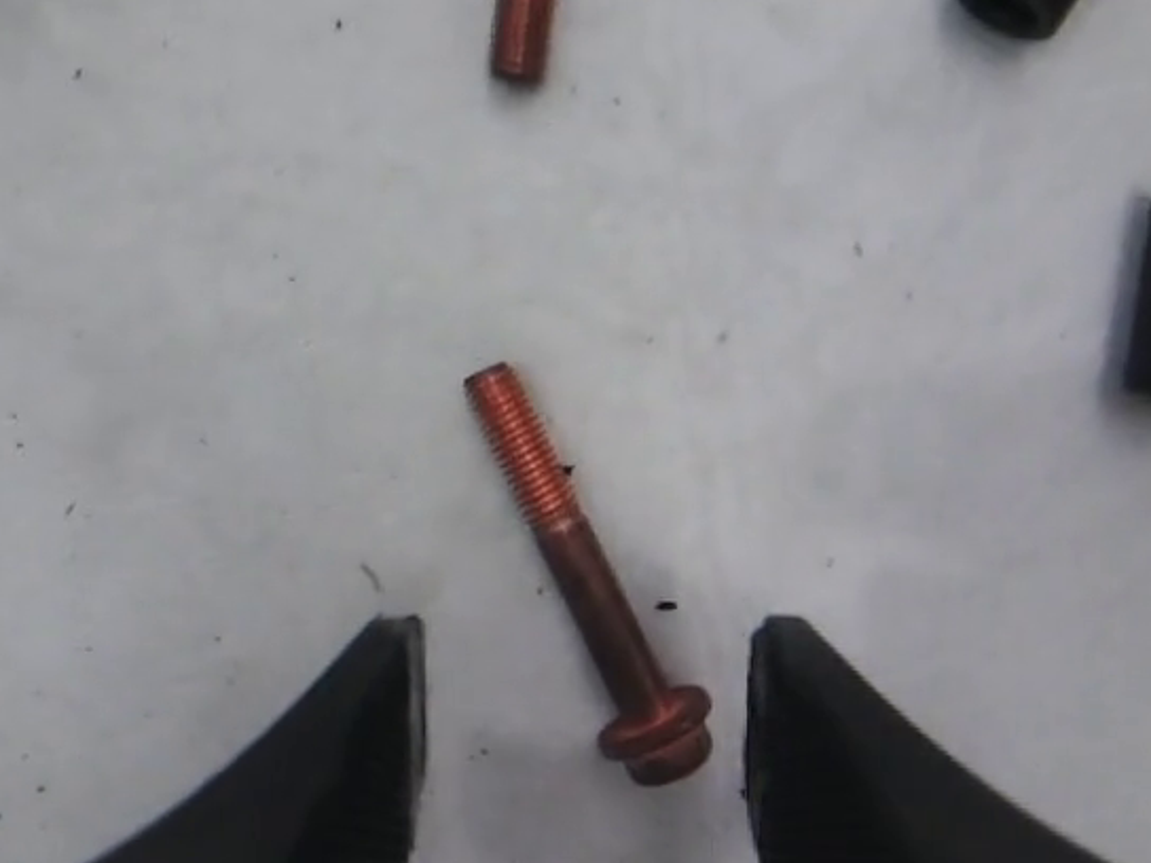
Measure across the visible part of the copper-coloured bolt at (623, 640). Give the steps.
Real span ≈ 6.6 cm
Edges: (535, 406), (676, 780)
Span in the image = √((676 − 535)² + (780 − 406)²) = 400 px
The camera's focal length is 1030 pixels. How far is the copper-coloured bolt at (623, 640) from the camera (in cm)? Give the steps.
Depth = focal length × real span / span in the image = 1030 × 6.6 / 400 = 17.0 cm
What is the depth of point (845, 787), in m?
0.085
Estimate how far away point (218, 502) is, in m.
0.177
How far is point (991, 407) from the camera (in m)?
0.176
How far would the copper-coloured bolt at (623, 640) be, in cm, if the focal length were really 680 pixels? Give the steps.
Depth = focal length × real span / span in the image = 680 × 6.6 / 400 = 11.2 cm
